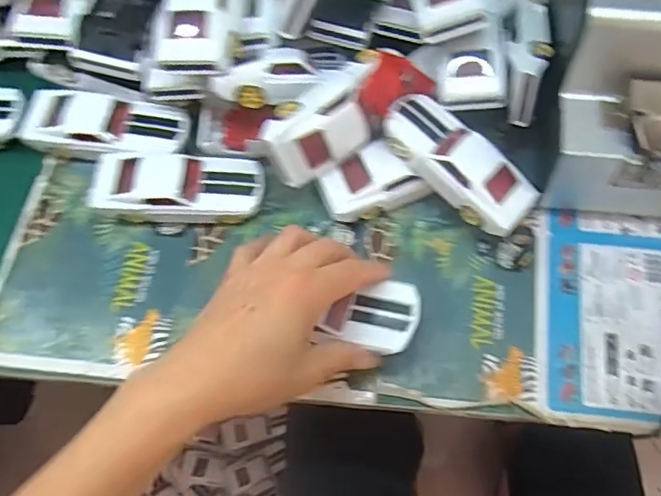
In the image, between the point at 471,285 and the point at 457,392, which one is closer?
the point at 457,392

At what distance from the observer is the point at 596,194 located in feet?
1.34

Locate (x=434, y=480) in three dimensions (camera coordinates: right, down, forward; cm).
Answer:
(20.2, 45.1, 96.6)

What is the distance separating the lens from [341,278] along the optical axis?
0.33 meters

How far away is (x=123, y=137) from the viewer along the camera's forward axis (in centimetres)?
47.5

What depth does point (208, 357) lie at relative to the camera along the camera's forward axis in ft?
0.96

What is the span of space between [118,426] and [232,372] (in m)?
0.06

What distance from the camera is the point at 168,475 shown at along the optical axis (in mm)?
1014

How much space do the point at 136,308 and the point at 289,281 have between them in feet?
0.59

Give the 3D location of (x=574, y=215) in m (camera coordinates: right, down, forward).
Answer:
(0.209, -0.028, 0.424)

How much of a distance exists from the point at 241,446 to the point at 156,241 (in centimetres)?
66.0

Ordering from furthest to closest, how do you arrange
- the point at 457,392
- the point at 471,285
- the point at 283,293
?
the point at 471,285 → the point at 457,392 → the point at 283,293

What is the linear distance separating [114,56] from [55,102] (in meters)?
0.07

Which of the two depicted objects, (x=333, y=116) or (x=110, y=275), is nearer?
(x=333, y=116)

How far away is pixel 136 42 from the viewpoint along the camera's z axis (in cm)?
47.3

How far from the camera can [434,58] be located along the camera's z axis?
437mm

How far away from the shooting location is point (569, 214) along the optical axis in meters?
0.42

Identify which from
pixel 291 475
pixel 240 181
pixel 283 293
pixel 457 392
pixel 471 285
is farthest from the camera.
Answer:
pixel 291 475

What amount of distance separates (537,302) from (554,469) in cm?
21.6

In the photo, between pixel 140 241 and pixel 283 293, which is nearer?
pixel 283 293

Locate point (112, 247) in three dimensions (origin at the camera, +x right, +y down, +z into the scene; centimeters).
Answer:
(-17.5, 0.1, 46.5)

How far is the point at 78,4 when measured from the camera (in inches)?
18.96
